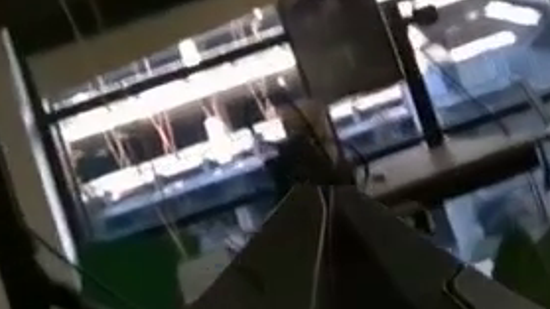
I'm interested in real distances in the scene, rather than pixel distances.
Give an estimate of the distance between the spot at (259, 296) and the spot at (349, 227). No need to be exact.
roughly 1 inch

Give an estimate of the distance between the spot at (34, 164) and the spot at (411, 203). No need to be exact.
roughly 129 inches

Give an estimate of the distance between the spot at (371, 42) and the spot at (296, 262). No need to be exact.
roughly 52 inches

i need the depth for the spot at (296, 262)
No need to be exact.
roughly 3 inches

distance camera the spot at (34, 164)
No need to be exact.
roughly 155 inches

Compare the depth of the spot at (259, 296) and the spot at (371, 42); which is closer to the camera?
the spot at (259, 296)

